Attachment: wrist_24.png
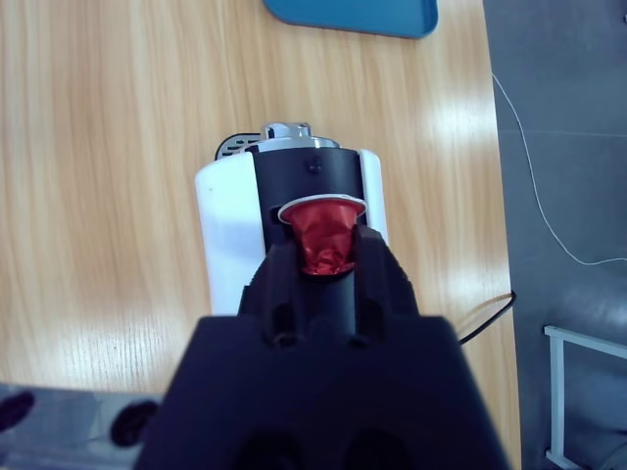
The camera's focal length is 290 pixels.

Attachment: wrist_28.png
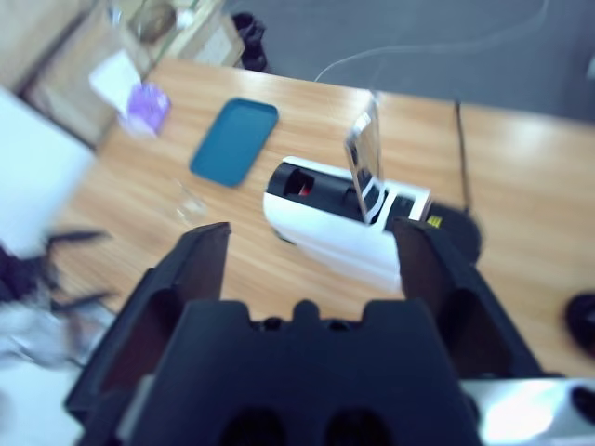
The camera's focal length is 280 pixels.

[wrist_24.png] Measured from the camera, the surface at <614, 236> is 66.0 inches away.
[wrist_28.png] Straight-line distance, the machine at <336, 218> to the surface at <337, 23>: 81.6 inches.
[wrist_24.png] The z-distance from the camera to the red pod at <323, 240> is 4.6 inches.
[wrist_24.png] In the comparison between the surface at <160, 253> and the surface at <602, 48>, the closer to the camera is the surface at <160, 253>.
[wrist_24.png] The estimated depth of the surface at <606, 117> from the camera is 64.5 inches.
